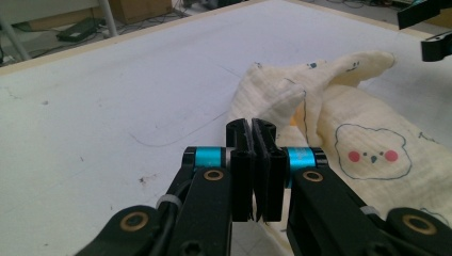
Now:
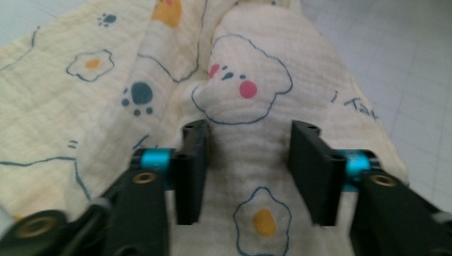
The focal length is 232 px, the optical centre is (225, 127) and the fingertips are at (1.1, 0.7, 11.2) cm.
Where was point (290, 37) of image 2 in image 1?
[368, 108]
